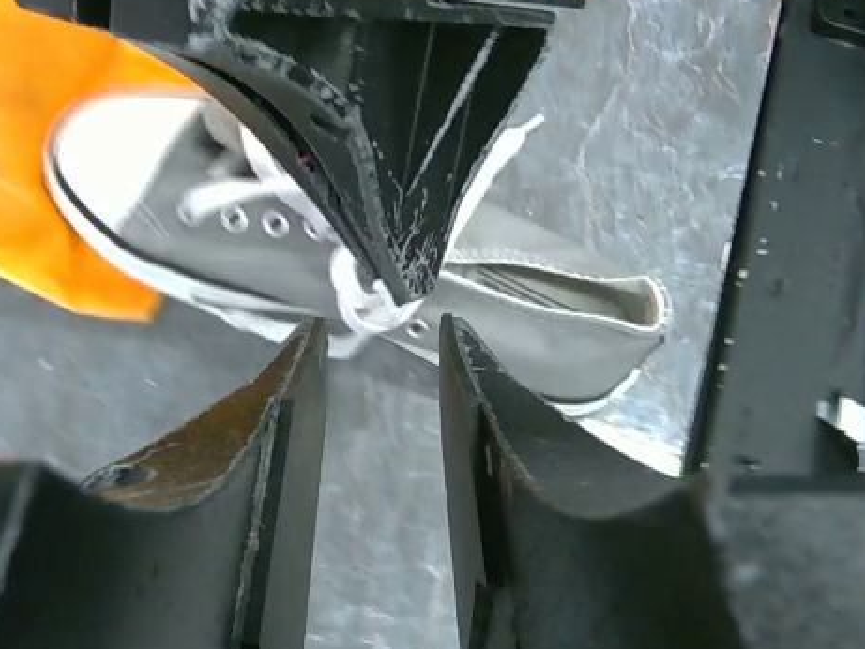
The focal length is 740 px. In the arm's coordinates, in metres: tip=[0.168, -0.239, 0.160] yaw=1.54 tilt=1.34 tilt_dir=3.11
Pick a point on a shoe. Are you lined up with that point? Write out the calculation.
Shoe: pixel (164, 184)
Going straight down, the gripper lands at: (397, 464)
Offset right in the picture: about -0.088 m
Offset up in the picture: about 0.096 m
Picture right, in the arm's axes = (cos(yaw), sin(yaw)) = (cos(1.54), sin(1.54)) = (0.031, 1.000)
Picture up, in the arm's axes = (-sin(yaw), cos(yaw)) = (-1.000, 0.031)
Move = offset right * picture right + offset up * picture up = -0.088 * (0.031, 1.000) + 0.096 * (-1.000, 0.031) = (-0.099, -0.085) m
Goal = tip + move = (0.168, -0.239) + (-0.099, -0.085) = (0.069, -0.324) m
Distance to move = sqrt((-0.099)^2 + (-0.085)^2) = 0.130 m
Lined up (within 0.02 m)? 0.130 >= 0.02, so no
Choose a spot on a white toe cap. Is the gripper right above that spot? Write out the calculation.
White toe cap: pixel (109, 147)
Going straight down, the gripper lands at: (397, 464)
Offset right in the picture: about -0.113 m
Offset up in the picture: about 0.115 m
Picture right, in the arm's axes = (cos(yaw), sin(yaw)) = (cos(1.54), sin(1.54)) = (0.031, 1.000)
Picture up, in the arm's axes = (-sin(yaw), cos(yaw)) = (-1.000, 0.031)
Move = offset right * picture right + offset up * picture up = -0.113 * (0.031, 1.000) + 0.115 * (-1.000, 0.031) = (-0.119, -0.109) m
Goal = tip + move = (0.168, -0.239) + (-0.119, -0.109) = (0.049, -0.348) m
Distance to move = sqrt((-0.119)^2 + (-0.109)^2) = 0.161 m
Lined up (within 0.02 m)? 0.161 >= 0.02, so no
